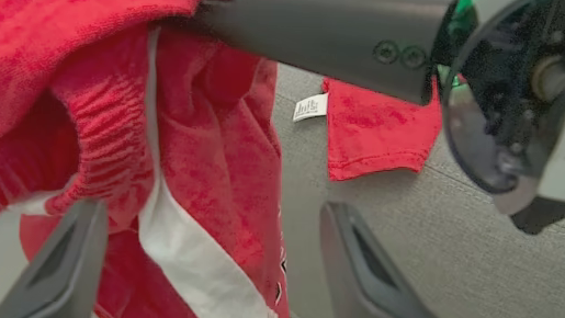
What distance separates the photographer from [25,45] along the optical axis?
114 mm

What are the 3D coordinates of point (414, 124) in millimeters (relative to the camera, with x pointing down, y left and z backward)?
(-26, -99, -432)

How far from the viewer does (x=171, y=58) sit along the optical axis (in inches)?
5.75

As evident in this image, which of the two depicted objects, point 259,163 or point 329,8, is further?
point 259,163

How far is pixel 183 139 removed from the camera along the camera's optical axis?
150 mm

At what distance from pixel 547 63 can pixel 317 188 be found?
360 mm

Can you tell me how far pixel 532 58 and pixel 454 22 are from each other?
0.020 meters

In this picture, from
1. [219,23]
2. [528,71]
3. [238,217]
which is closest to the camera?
[528,71]

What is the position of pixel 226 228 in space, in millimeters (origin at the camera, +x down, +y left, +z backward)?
(21, 17, -163)

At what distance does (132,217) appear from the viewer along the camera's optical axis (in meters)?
0.149

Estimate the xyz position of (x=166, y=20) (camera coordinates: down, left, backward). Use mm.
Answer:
(-37, 30, -140)

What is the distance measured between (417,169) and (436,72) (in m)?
0.292

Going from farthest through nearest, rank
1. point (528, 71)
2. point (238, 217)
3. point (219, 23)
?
1. point (238, 217)
2. point (219, 23)
3. point (528, 71)

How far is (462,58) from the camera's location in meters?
0.115

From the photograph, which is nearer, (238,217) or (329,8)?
(329,8)

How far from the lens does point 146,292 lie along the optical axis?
177 millimetres

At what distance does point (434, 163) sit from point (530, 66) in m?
0.321

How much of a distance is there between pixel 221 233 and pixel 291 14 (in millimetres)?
67

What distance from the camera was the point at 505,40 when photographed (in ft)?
0.359

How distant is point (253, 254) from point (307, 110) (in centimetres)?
31.2

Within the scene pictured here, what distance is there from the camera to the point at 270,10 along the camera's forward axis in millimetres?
133

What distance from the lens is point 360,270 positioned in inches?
3.43
